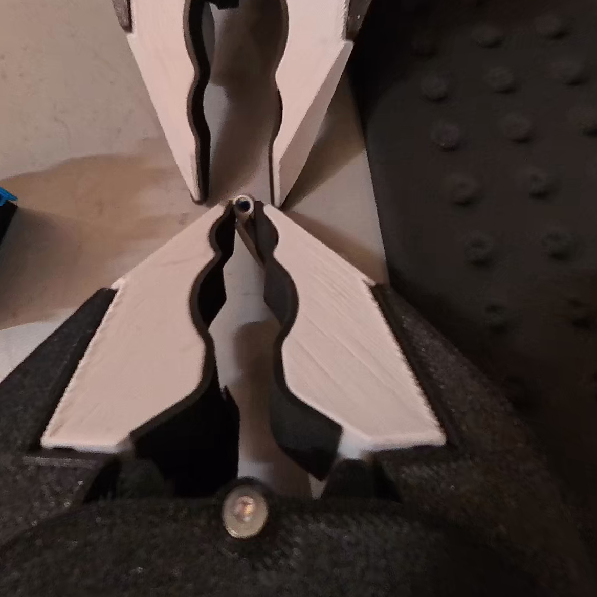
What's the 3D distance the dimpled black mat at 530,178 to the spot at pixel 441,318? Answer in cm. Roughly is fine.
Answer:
Approximately 6 cm.
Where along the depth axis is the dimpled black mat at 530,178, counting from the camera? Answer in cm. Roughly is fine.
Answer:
Around 15 cm.
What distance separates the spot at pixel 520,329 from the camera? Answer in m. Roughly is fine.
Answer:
That's 0.14 m.
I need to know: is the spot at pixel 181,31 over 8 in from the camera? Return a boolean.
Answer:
False
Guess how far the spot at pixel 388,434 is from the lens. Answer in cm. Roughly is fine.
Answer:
Estimated at 7 cm.
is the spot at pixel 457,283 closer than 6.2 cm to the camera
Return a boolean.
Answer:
False
